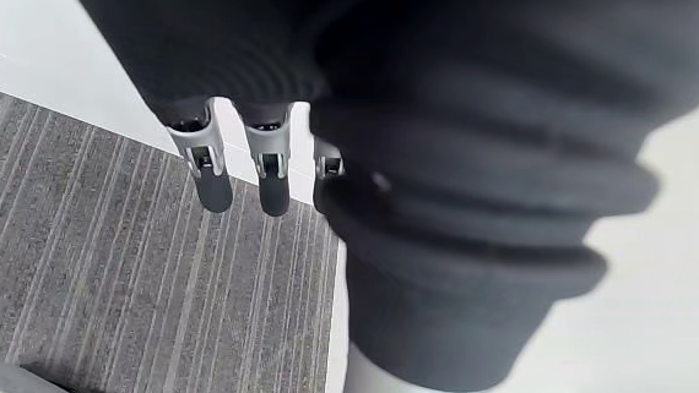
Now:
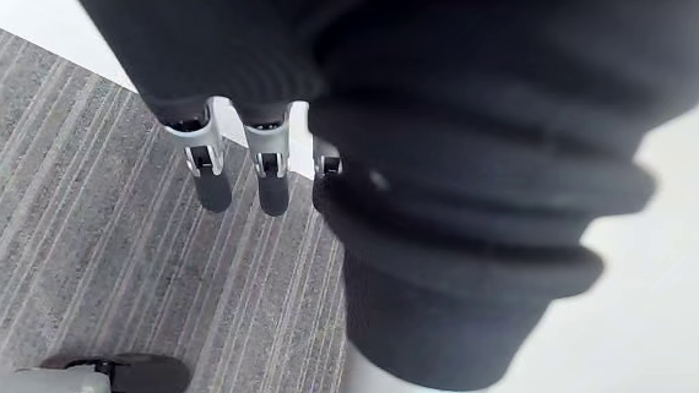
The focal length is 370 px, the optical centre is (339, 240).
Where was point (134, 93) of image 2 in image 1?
[56, 113]
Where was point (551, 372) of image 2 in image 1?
[523, 363]
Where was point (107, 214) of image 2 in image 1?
[39, 249]
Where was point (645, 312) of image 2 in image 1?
[606, 295]
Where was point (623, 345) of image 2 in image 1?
[589, 330]
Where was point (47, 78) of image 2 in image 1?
out of view
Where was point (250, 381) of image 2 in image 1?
out of view
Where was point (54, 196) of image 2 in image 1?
out of view
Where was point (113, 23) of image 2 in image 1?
on the gripper
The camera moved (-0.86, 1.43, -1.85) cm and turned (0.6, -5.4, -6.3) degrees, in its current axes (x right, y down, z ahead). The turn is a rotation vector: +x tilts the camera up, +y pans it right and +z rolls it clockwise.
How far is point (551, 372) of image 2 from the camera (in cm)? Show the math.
Match in image 1: (523, 363)
Lens distortion: small
Corrected for the turn = (523, 363) rotated by (-0.6, 5.4, 6.3) degrees = (553, 396)
Shift in y = 396 - 372 = 24 px
Pixels from centre = 396 - 240 = 156 px
Depth = (focal length × move down - pixels from centre × move ahead) / shift = (370 × 1.43 - 156 × (-1.85)) / 24 = (529.1 - (-288.6)) / 24 = 817.7 / 24 = 34.1 cm
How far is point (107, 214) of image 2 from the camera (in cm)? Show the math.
Match in image 1: (39, 249)
Lens distortion: small
Corrected for the turn = (39, 249) rotated by (-0.6, 5.4, 6.3) degrees = (93, 223)
Shift in x = 93 - 107 = -14 px
Pixels from centre = 93 - 339 = -246 px
Depth = (focal length × move right - pixels from centre × move ahead) / shift = (370 × (-0.86) - (-246) × (-1.85)) / (-14) = (-318.2 - 455.1) / (-14) = -773.3 / (-14) = 55.2 cm
